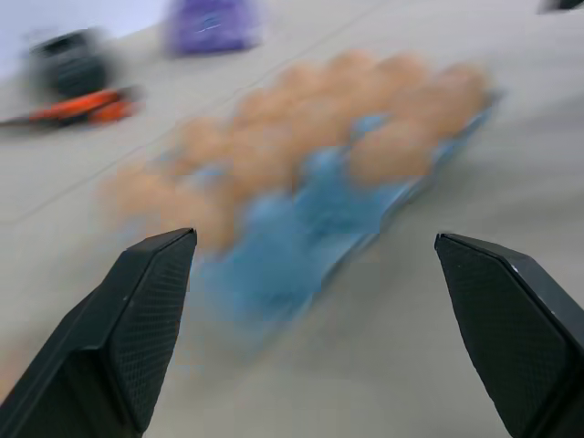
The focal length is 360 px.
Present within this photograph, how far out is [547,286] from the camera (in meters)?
0.07

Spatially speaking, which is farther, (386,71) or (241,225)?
(386,71)

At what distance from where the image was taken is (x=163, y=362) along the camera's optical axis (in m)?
0.08

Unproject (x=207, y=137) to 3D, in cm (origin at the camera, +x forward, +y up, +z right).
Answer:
(22.1, 5.1, -5.2)

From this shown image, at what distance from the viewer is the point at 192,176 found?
0.20 meters

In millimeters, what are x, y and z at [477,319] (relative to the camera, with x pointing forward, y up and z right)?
(81, -23, 42)

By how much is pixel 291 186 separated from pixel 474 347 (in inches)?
4.76

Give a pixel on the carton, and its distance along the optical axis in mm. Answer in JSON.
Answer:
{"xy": [301, 220], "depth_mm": 178}

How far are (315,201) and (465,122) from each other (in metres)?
0.11

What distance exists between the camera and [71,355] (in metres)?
0.06

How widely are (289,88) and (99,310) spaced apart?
0.23 m

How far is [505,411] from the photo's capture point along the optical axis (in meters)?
0.07

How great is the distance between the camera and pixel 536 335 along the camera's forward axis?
6.3cm

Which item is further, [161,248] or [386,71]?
[386,71]

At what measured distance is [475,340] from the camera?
0.08m

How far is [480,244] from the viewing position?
8.7cm

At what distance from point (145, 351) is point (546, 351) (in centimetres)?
7.1
